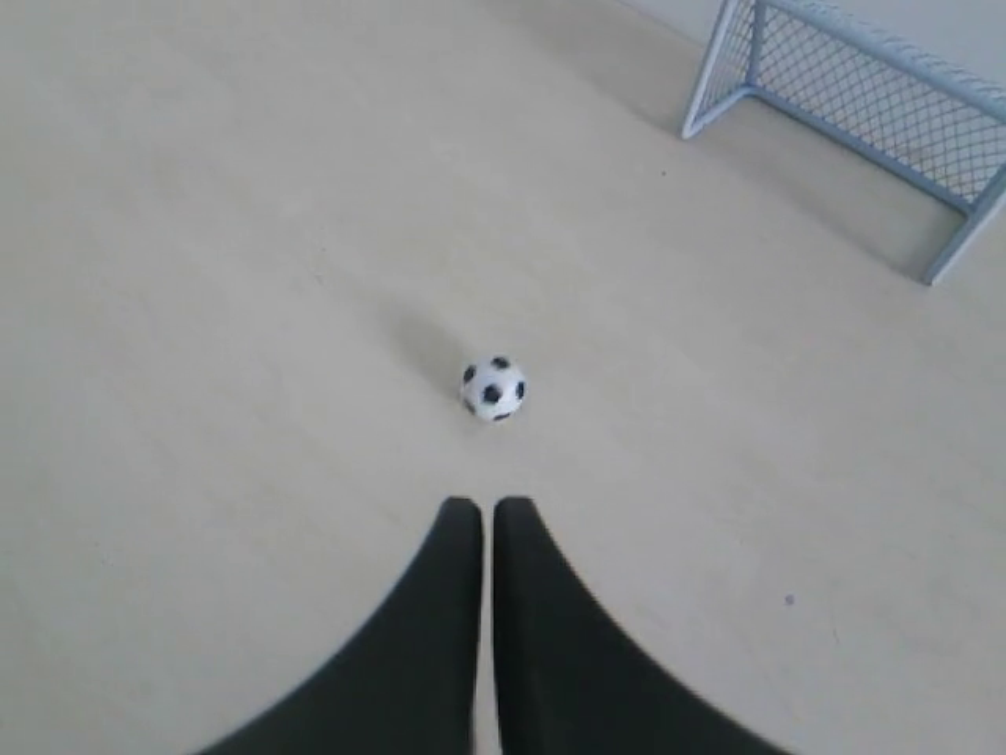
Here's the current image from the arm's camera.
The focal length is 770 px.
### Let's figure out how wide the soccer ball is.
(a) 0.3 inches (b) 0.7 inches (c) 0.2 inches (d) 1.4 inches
d

